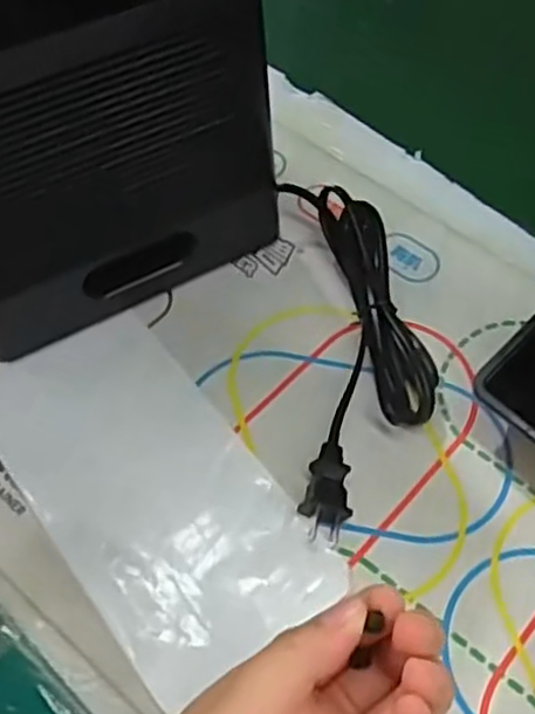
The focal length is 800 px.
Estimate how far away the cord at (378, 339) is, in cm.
45.7
